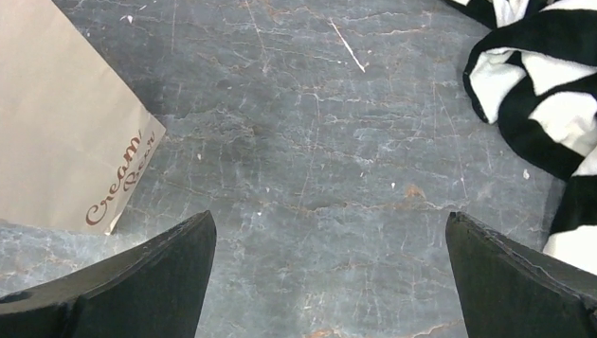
<question>i need the depth for pixel 298,218
A) 23.6 cm
B) 39.3 cm</question>
<answer>B</answer>
<question>Depth of pixel 479,34 from the viewer?
A) 43.5 cm
B) 25.0 cm
C) 14.3 cm
D) 8.2 cm</question>
<answer>A</answer>
<question>Does pixel 502,113 lie beyond 20 cm of the camera?
A) Yes
B) No</question>
<answer>A</answer>
<question>How far is pixel 534,215 from where the picture was taken?
A) 40.0 cm
B) 20.4 cm
C) 78.5 cm
D) 153.8 cm</question>
<answer>A</answer>
<question>What's the z-distance of pixel 560,233 from the camera?
A) 22.3 cm
B) 63.3 cm
C) 37.6 cm
D) 106.9 cm</question>
<answer>C</answer>
<question>Checking: how far is pixel 186,133 from my camera right now?
A) 40.6 cm
B) 58.2 cm</question>
<answer>A</answer>
